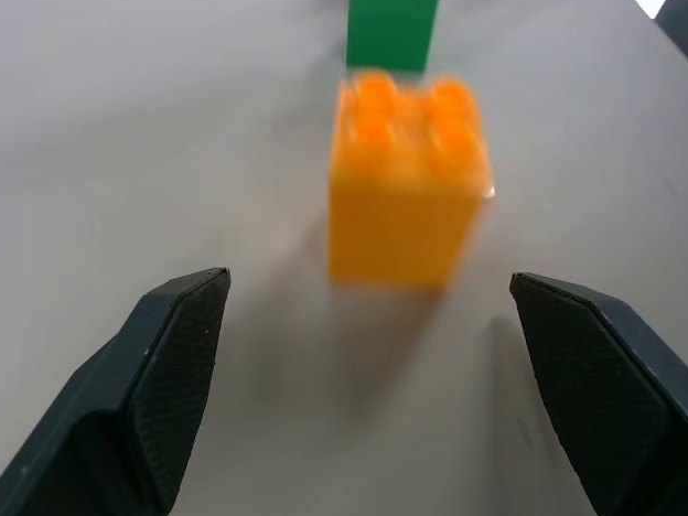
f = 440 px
the orange cube at (408, 181)/the green cube at (391, 30) farther from lens: green cube
distance between the spot at (397, 405) and the orange cube at (408, 181) (inches): 1.9
the spot at (397, 405) depth from viewpoint (inches): 3.7
depth to the spot at (352, 275) (inches): 4.3
distance camera to the spot at (266, 384) (inches): 3.7
estimated 3D distance, the spot at (469, 171) to the green cube at (391, 30) (inches): 3.8
